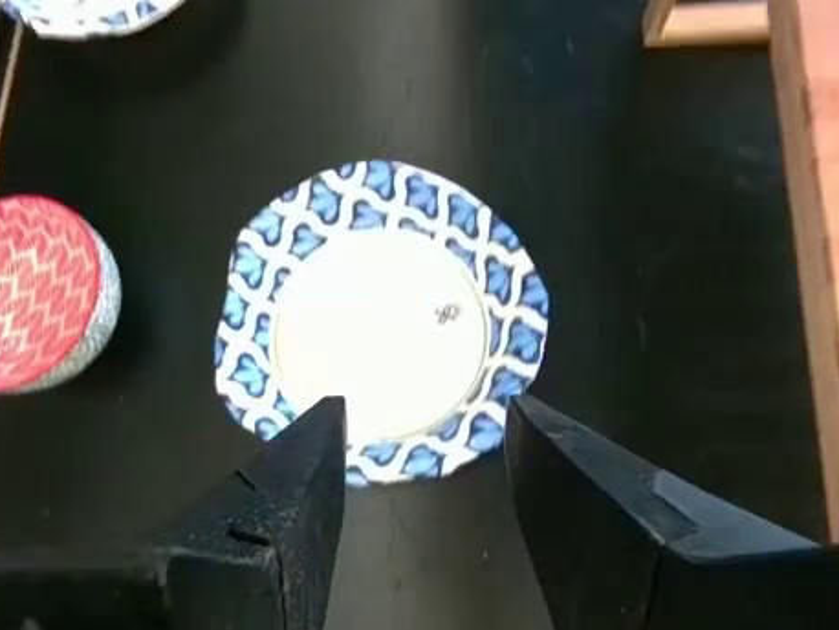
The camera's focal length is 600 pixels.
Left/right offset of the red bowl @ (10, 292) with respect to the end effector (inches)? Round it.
left 9 inches
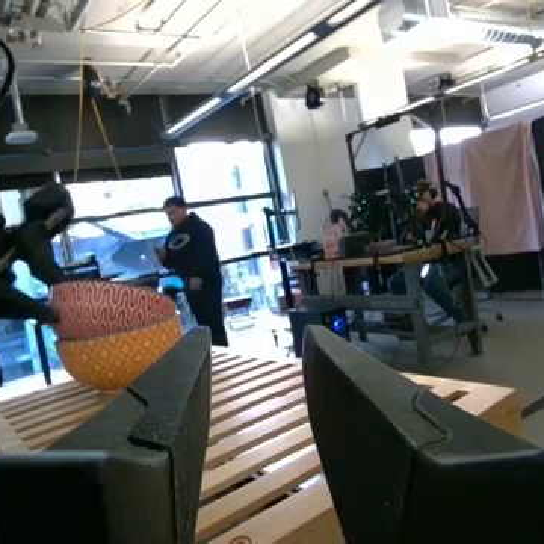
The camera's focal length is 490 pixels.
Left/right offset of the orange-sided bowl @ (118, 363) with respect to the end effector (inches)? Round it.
left 4 inches
